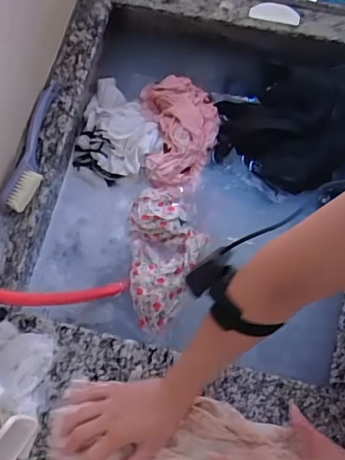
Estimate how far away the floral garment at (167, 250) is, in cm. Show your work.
Edge pixels: (157, 188), (157, 331)
Actual span ≈ 24.5 cm
Span in pixels = 331 - 188 = 143 px
Focal length ≈ 480 px
Depth = focal length × actual span / span in pixels = 480 × 24.5 / 143 = 82.2 cm
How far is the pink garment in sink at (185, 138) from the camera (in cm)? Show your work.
Edge pixels: (178, 75), (178, 186)
Actual span ≈ 20.0 cm
Span in pixels = 186 - 75 = 111 px
Depth = focal length × actual span / span in pixels = 480 × 20.0 / 111 = 86.5 cm
